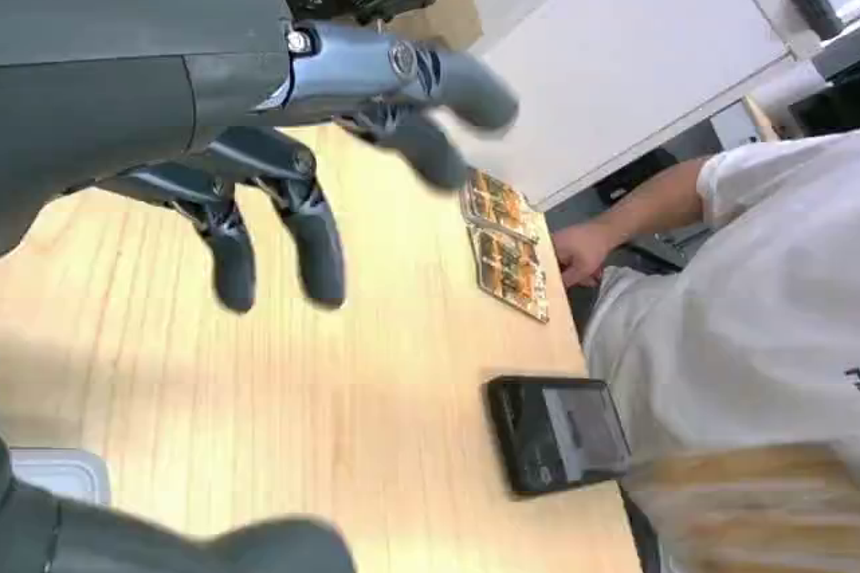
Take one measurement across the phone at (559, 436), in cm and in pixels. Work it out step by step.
Actual size ≈ 7.8 cm
Endpoints: (544, 375), (572, 489)
Apparent size = √((572 − 544)² + (489 − 375)²) = 117 px
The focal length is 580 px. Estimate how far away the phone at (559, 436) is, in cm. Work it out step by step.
Depth = focal length × actual size / apparent size = 580 × 7.8 / 117 = 38.7 cm
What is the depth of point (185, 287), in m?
0.279
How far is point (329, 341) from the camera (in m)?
0.326
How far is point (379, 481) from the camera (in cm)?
30.7
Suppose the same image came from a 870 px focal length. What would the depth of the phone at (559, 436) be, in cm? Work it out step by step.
Depth = focal length × actual size / apparent size = 870 × 7.8 / 117 = 58.0 cm
